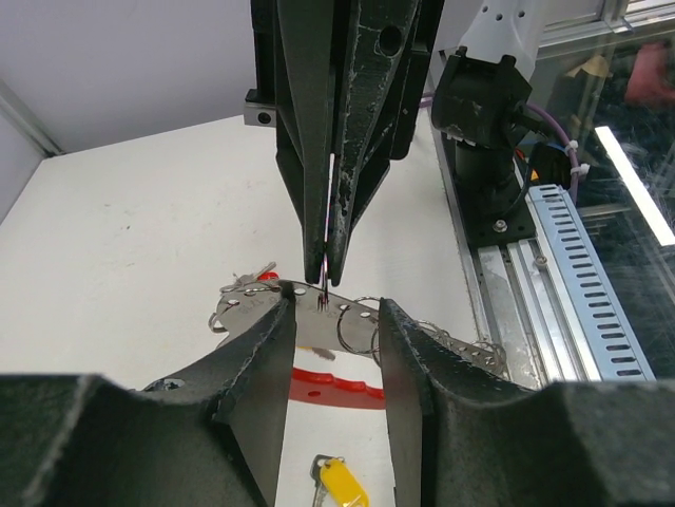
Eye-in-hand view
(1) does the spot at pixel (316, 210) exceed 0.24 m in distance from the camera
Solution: No
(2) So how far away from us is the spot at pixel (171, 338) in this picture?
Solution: 0.458 m
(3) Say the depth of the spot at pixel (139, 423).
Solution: 0.041 m
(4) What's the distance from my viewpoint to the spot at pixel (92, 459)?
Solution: 0.034 m
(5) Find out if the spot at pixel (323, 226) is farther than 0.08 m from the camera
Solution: Yes
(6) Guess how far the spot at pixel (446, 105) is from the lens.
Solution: 0.394 m
